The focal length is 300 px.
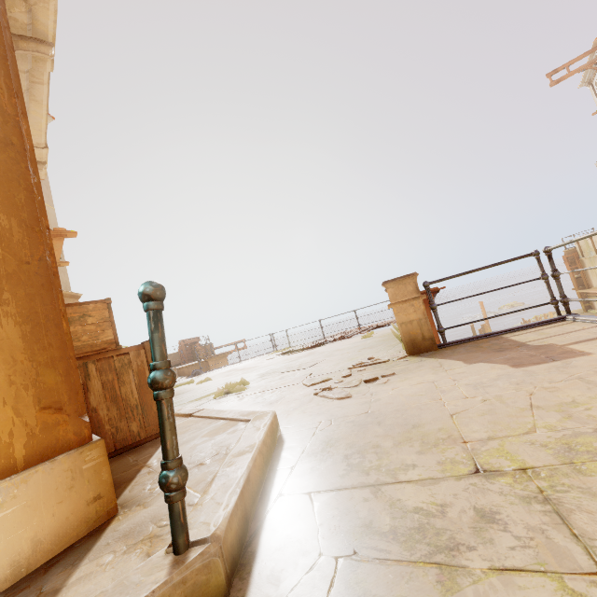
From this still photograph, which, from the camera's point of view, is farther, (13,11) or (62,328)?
(13,11)

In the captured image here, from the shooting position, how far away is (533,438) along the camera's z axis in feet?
4.92

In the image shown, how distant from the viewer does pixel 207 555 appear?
3.43 ft

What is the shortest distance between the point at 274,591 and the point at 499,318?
69.6 metres

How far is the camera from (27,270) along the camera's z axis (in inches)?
62.7

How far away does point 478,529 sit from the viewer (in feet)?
3.44

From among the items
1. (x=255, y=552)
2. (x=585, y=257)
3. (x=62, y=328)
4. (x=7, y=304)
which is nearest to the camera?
(x=255, y=552)

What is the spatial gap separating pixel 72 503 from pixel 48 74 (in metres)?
4.28

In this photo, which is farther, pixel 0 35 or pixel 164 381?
pixel 0 35

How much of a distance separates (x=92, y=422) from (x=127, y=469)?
0.73 meters

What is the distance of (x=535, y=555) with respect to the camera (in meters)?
0.90

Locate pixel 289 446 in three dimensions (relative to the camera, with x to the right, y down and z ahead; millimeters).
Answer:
(-68, 1131, 2283)

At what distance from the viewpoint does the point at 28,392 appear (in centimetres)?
146

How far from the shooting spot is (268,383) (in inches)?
220

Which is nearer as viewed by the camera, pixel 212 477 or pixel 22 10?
pixel 212 477

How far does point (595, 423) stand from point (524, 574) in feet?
3.47

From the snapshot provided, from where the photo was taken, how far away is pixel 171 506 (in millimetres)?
1091

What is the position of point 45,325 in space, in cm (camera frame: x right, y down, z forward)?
(-135, 14, 159)

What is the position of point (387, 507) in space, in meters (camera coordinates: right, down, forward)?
(0.38, 0.90, 1.29)

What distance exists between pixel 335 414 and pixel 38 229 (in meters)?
2.55

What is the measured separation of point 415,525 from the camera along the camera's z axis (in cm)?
115

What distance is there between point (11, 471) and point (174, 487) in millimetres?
870

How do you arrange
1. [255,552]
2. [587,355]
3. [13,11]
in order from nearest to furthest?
[255,552] → [587,355] → [13,11]
